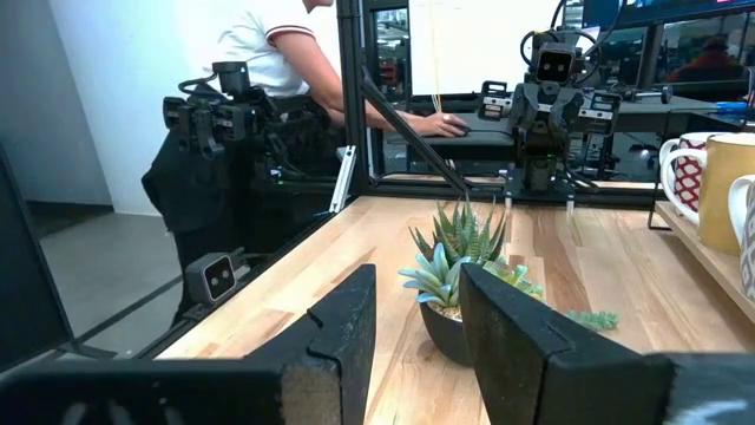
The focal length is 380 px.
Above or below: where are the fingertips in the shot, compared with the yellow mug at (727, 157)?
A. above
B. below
B
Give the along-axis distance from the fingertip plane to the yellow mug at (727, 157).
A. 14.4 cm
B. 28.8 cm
B
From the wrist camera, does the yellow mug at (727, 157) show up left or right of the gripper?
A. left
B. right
B
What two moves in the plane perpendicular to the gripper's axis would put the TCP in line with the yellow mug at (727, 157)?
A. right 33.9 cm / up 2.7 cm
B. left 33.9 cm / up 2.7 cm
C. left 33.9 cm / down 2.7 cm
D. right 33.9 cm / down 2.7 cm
D
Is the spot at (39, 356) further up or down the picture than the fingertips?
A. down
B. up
A
